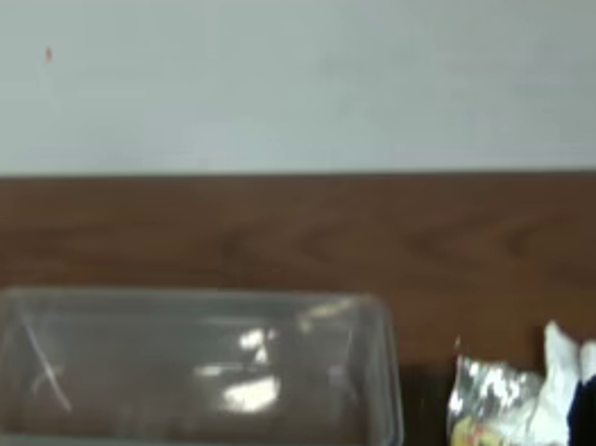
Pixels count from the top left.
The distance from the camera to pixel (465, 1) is 67.4cm.
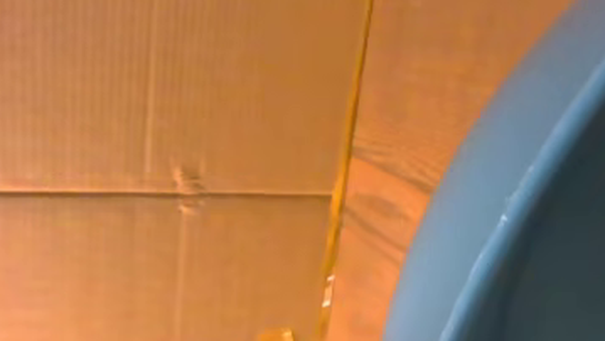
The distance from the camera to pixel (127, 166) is 55.6cm.
